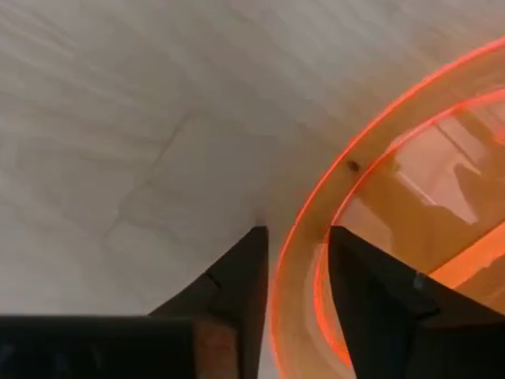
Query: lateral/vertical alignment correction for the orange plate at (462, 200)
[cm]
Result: 6.1 cm to the right, then 0.3 cm up
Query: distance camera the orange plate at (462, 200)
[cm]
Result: About 12.8 cm
